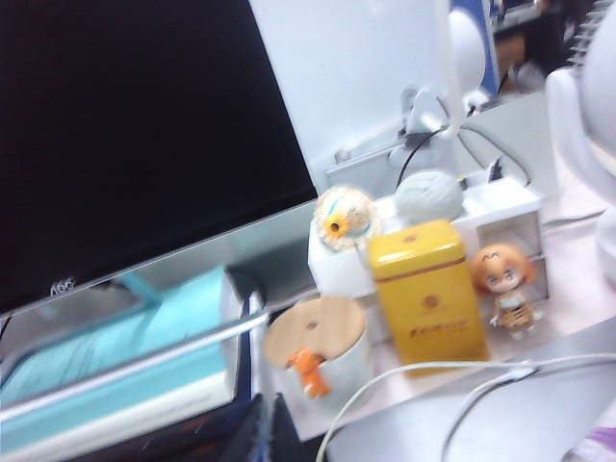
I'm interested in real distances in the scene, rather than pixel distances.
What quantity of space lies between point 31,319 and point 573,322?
627mm

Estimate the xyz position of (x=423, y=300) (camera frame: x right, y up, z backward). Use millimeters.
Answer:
(100, -64, -397)

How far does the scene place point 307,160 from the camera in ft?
1.450

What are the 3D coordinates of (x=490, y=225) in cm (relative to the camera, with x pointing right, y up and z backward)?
(17.5, 0.4, -43.6)

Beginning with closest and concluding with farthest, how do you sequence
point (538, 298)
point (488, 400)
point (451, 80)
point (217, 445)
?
point (488, 400), point (217, 445), point (538, 298), point (451, 80)

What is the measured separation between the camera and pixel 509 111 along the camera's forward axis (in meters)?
0.600

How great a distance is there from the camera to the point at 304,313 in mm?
447

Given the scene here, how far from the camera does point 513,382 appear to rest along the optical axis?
0.363 meters

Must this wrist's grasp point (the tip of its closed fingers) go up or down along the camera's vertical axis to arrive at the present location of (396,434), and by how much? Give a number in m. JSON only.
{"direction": "down", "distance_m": 0.129}

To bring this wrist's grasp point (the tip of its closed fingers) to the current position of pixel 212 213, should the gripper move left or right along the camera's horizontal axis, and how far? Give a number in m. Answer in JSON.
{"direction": "left", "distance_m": 0.092}

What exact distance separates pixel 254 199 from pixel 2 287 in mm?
256

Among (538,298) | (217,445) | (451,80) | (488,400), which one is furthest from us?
(451,80)

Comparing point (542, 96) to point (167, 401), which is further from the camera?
point (542, 96)

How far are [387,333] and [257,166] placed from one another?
233 mm

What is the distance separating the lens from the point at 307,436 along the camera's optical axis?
1.342ft

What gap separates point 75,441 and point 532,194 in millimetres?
498

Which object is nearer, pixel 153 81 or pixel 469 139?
pixel 153 81

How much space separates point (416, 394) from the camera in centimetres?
41.4

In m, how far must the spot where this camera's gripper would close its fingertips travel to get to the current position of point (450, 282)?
0.321

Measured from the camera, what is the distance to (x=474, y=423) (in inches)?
13.46

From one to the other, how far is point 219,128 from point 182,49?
0.073m

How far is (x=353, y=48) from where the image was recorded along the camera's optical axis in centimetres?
62.6

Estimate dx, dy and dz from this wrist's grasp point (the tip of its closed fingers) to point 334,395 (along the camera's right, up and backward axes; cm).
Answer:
(2.8, -11.3, -30.2)

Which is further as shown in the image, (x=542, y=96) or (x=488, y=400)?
(x=542, y=96)

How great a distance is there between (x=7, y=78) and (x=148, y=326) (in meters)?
0.276

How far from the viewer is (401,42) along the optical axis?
632 millimetres

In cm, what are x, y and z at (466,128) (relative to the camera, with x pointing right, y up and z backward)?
(21.1, 14.0, -60.6)
